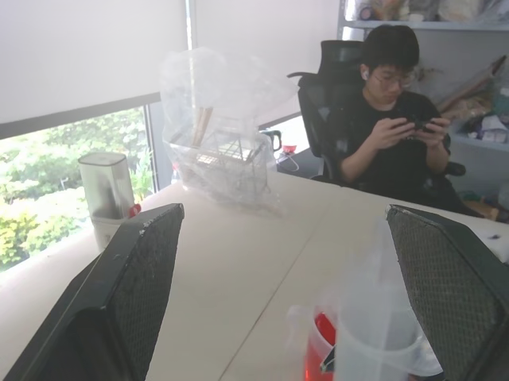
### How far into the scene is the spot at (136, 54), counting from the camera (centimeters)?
Roughly 87.0 centimeters

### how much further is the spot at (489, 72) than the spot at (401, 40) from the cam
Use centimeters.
Roughly 38.4 centimeters

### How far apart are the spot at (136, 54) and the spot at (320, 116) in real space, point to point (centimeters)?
Roughly 70.7 centimeters

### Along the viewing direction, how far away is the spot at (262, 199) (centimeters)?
Roughly 66.3 centimeters

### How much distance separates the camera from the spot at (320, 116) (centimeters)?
Roughly 124.4 centimeters

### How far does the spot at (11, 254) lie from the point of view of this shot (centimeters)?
Roughly 98.6 centimeters

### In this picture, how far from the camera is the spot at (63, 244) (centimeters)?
Roughly 53.5 centimeters

